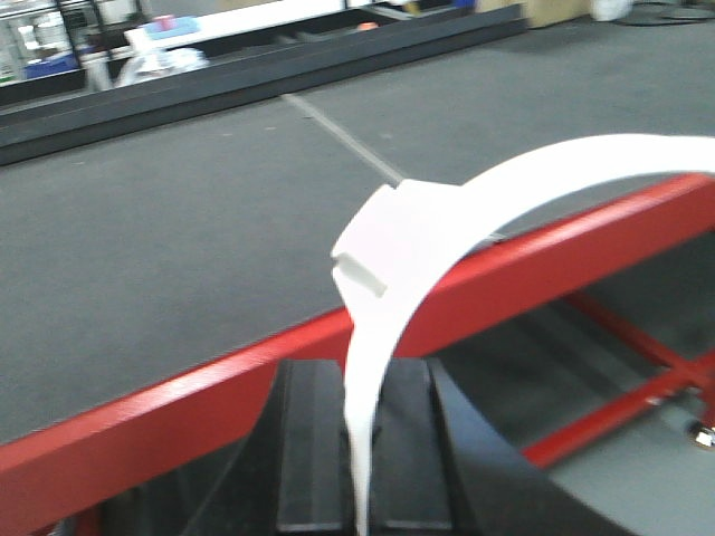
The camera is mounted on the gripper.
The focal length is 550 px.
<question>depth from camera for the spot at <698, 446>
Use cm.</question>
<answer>123.6</answer>
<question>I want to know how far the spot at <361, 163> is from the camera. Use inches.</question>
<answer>37.8</answer>
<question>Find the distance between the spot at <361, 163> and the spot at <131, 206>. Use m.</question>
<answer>0.402</answer>
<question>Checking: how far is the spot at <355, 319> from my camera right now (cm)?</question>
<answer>11.4</answer>
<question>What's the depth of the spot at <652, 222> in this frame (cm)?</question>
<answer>75.9</answer>
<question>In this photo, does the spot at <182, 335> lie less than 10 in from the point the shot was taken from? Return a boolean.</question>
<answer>False</answer>
